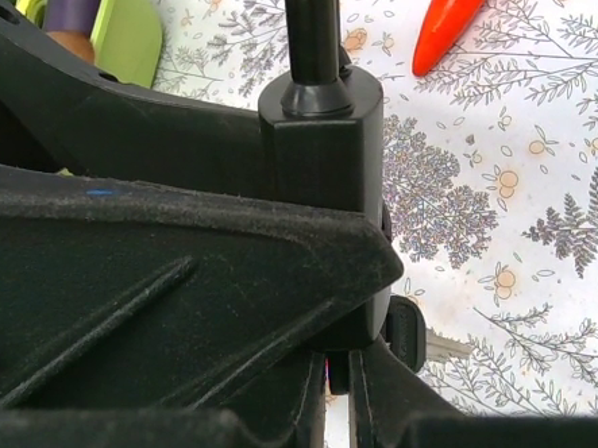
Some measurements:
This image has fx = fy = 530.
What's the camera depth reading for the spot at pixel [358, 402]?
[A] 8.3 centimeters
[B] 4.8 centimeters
[A] 8.3 centimeters
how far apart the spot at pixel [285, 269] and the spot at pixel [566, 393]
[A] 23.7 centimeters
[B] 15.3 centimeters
[A] 23.7 centimeters
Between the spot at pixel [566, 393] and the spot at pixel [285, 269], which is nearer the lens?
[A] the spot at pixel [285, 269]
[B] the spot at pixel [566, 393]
[A] the spot at pixel [285, 269]
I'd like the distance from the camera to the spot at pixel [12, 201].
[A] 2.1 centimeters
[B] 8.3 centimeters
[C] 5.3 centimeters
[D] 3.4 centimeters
[B] 8.3 centimeters
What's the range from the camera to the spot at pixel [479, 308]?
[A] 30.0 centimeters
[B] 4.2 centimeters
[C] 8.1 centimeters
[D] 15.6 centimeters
[A] 30.0 centimeters
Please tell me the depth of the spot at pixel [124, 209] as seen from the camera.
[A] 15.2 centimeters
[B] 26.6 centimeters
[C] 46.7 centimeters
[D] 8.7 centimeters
[D] 8.7 centimeters
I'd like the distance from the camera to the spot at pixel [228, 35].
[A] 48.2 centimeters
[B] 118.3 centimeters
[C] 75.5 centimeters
[A] 48.2 centimeters
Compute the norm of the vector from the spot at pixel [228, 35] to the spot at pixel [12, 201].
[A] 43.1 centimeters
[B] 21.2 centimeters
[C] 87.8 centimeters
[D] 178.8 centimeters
[A] 43.1 centimeters
